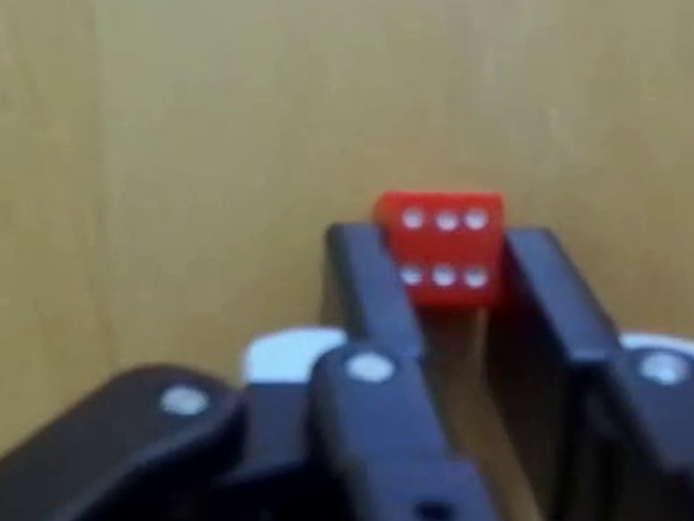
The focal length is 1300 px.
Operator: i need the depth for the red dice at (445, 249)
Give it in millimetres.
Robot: The red dice at (445, 249) sits about 171 millimetres away.
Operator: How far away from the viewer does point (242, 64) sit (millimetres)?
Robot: About 183 millimetres from the camera.
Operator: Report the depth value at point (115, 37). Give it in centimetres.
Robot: Somewhere near 18.3 centimetres.
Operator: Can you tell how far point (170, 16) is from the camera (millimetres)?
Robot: It's about 183 millimetres away.
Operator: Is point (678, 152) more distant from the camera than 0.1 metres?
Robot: Yes.
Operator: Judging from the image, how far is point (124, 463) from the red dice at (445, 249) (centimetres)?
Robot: I'd say 7.2 centimetres.
